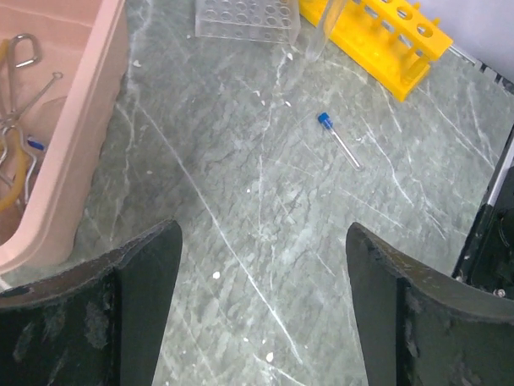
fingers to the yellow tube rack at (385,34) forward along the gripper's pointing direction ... 399 millimeters
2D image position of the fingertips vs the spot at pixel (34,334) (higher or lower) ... higher
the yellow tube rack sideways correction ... 150 millimeters right
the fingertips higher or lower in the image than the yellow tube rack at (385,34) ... lower
